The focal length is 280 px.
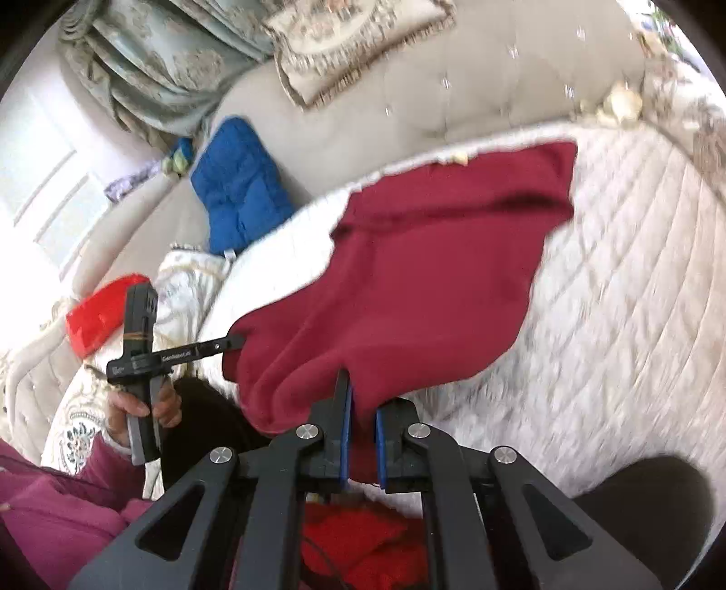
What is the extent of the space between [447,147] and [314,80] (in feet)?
1.21

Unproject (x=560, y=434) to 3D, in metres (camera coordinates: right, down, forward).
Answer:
(0.132, 0.087, 0.139)

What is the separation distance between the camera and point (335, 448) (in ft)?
0.25

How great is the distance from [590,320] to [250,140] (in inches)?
37.82

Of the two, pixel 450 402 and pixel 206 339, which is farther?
pixel 206 339

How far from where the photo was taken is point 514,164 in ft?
0.95

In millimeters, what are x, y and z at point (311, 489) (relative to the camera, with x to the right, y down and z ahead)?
(-16, 54, 68)

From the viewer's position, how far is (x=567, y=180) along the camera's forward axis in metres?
0.24

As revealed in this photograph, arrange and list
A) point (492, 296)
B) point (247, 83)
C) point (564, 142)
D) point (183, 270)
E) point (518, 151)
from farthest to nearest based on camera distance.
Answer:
point (183, 270)
point (247, 83)
point (518, 151)
point (564, 142)
point (492, 296)

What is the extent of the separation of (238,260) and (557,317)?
3.307 feet

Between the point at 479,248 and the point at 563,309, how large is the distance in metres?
0.12

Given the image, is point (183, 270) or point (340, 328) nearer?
point (340, 328)

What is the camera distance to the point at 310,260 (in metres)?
0.55

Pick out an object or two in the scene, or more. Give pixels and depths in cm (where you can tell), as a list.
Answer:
- patterned cushion (354, 41)
- beige tufted headboard (453, 81): 40.7 cm
- garment (408, 290): 30.0 cm

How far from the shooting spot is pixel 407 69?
0.43 meters

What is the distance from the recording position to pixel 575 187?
9.82 inches

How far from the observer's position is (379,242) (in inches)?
15.94

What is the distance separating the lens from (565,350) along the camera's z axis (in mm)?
170
